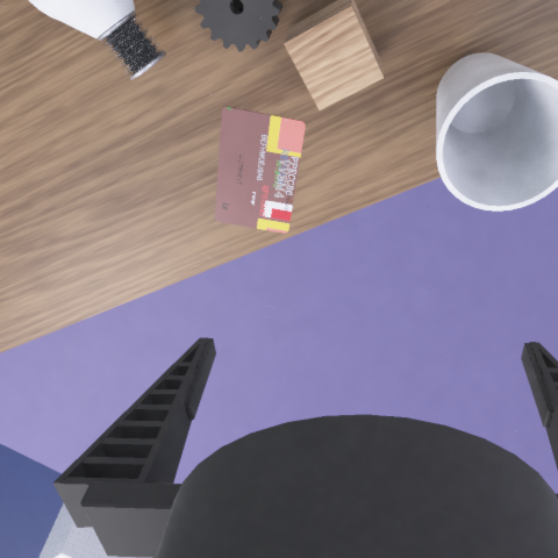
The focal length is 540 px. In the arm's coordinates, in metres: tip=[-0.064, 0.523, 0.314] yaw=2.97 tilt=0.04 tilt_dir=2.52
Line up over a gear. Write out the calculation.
Gear: at (240, 21)
Spot straight below the gripper: (355, 105)
Error right in the image ≈ -0.064 m
Error up in the image ≈ 0.054 m
Image right, in the arm's axes = (cos(yaw), sin(yaw)) = (cos(2.97), sin(2.97)) = (-0.985, 0.171)
Image up, in the arm's axes = (-sin(yaw), cos(yaw)) = (-0.171, -0.985)
Move = error right × image right + error up × image up = -0.064 × (-0.985, 0.171) + 0.054 × (-0.171, -0.985) = (0.054, -0.064) m
New position = tip + move = (-0.064, 0.523) + (0.054, -0.064) = (-0.010, 0.459) m
Distance to move = √(0.054² + (-0.064)²) = 0.084 m
Lined up before moving (within 0.02 m)? 0.084 ≥ 0.02, so no
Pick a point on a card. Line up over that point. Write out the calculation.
Card: at (257, 169)
Spot straight below the gripper: (355, 105)
Error right in the image ≈ -0.067 m
Error up in the image ≈ -0.042 m
Image right, in the arm's axes = (cos(yaw), sin(yaw)) = (cos(2.97), sin(2.97)) = (-0.985, 0.171)
Image up, in the arm's axes = (-sin(yaw), cos(yaw)) = (-0.171, -0.985)
Move = error right × image right + error up × image up = -0.067 × (-0.985, 0.171) + (-0.042) × (-0.171, -0.985) = (0.073, 0.030) m
New position = tip + move = (-0.064, 0.523) + (0.073, 0.030) = (0.009, 0.553) m
Distance to move = √(0.073² + 0.030²) = 0.079 m
Lined up before moving (within 0.02 m)? 0.079 ≥ 0.02, so no
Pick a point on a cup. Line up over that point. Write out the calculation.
Cup: at (505, 133)
Spot straight below the gripper: (355, 105)
Error right in the image ≈ 0.093 m
Error up in the image ≈ -0.013 m
Image right, in the arm's axes = (cos(yaw), sin(yaw)) = (cos(2.97), sin(2.97)) = (-0.985, 0.171)
Image up, in the arm's axes = (-sin(yaw), cos(yaw)) = (-0.171, -0.985)
Move = error right × image right + error up × image up = 0.093 × (-0.985, 0.171) + (-0.013) × (-0.171, -0.985) = (-0.089, 0.029) m
New position = tip + move = (-0.064, 0.523) + (-0.089, 0.029) = (-0.153, 0.552) m
Distance to move = √((-0.089)² + 0.029²) = 0.094 m
Lined up before moving (within 0.02 m)? 0.094 ≥ 0.02, so no
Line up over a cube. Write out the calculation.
Cube: at (334, 52)
Spot straight below the gripper: (355, 105)
Error right in the image ≈ -0.012 m
Error up in the image ≈ 0.042 m
Image right, in the arm's axes = (cos(yaw), sin(yaw)) = (cos(2.97), sin(2.97)) = (-0.985, 0.171)
Image up, in the arm's axes = (-sin(yaw), cos(yaw)) = (-0.171, -0.985)
Move = error right × image right + error up × image up = -0.012 × (-0.985, 0.171) + 0.042 × (-0.171, -0.985) = (0.005, -0.043) m
New position = tip + move = (-0.064, 0.523) + (0.005, -0.043) = (-0.059, 0.480) m
Distance to move = √(0.005² + (-0.043)²) = 0.043 m
Lined up before moving (within 0.02 m)? 0.043 ≥ 0.02, so no
